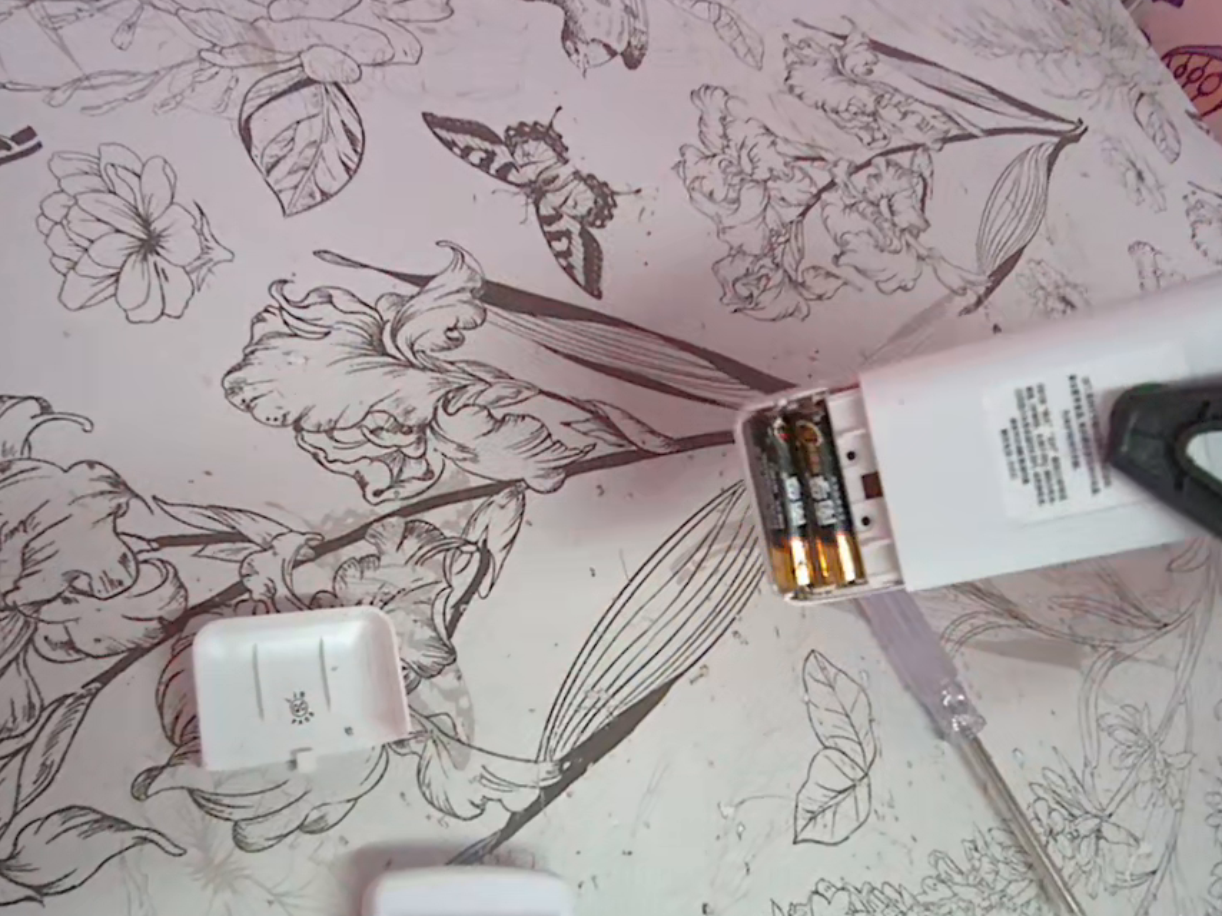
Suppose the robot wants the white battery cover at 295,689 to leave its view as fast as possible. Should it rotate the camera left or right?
right
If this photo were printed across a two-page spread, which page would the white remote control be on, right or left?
right
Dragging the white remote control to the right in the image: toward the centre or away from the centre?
away from the centre
